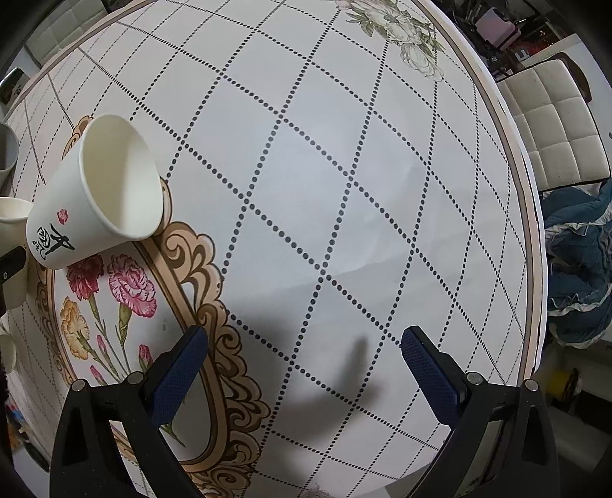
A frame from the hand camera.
The distance between the lens and the spot at [382, 181] is 14.8 cm.
The distance separating the spot at [196, 316] and the spot at [238, 310] is roughly 2.8 cm.
In this image, the depth of the spot at [363, 113] is roughly 14.5 cm.
Between the spot at [228, 436] and the spot at [342, 308], the distance is 13.8 cm.
The real-world distance between the spot at [342, 59] and the spot at [382, 181] is approximately 11.4 cm.
The spot at [238, 310] sits 13.9 cm from the camera.
Along the camera's viewing axis, the spot at [342, 308] is 14.8 cm out.
The camera depth at the spot at [342, 59] is 14.0 cm.
